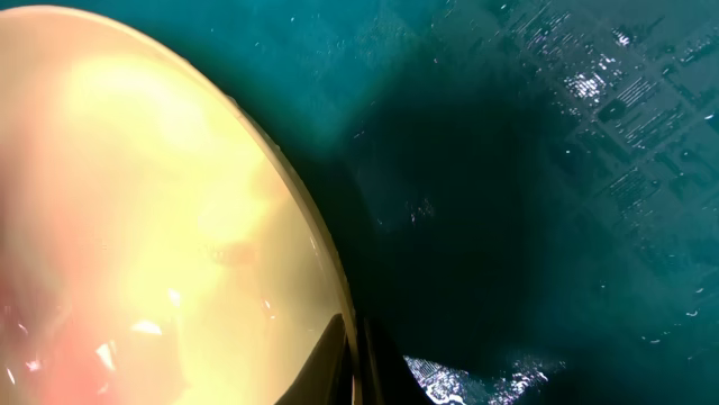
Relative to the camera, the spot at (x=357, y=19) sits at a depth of 84mm.
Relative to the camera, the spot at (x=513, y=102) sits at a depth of 77mm.
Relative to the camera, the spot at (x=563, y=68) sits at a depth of 73mm.
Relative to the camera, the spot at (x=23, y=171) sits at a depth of 129mm.
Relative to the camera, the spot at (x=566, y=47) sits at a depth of 72mm.
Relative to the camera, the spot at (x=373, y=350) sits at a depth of 72mm.
